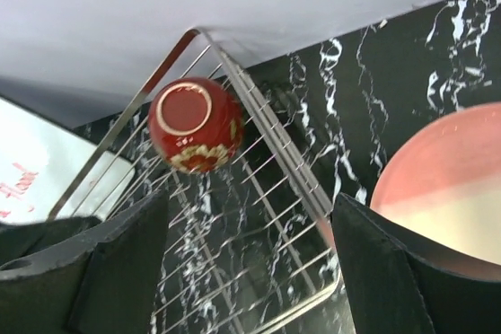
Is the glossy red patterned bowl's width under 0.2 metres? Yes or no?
yes
